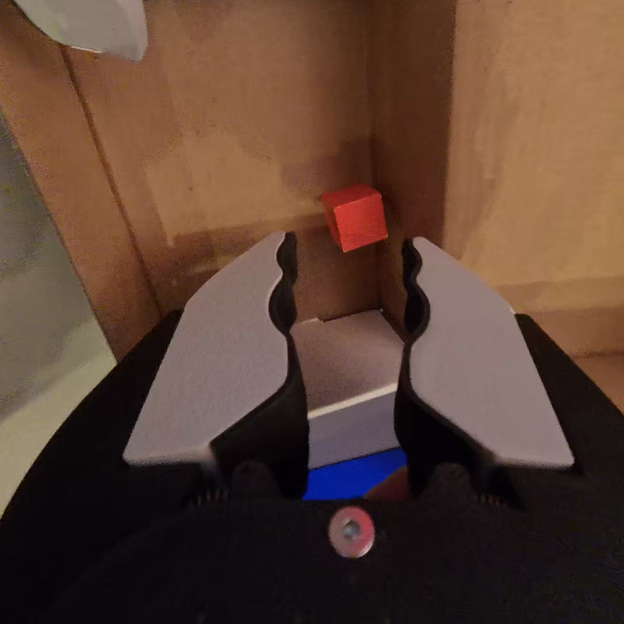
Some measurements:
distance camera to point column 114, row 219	135 mm
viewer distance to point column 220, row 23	122 mm
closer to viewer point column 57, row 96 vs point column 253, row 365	point column 253, row 365
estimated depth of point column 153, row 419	72 mm
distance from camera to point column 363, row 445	264 mm
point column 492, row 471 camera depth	63 mm
